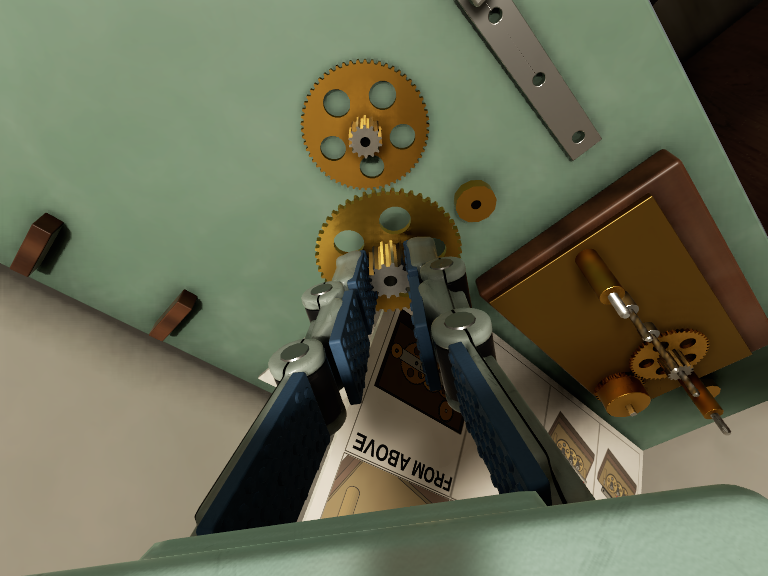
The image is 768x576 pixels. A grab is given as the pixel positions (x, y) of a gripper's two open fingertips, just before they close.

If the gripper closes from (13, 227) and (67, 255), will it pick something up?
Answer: Yes

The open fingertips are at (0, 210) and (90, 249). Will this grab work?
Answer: Yes

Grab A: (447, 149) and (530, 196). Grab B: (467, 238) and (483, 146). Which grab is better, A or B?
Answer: B

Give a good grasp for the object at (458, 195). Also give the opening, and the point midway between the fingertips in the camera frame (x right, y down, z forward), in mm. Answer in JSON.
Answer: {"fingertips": [[439, 210], [507, 180]], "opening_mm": 48, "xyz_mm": [60, -62, 282]}

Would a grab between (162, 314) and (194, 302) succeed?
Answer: No

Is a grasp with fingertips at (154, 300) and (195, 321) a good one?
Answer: Yes

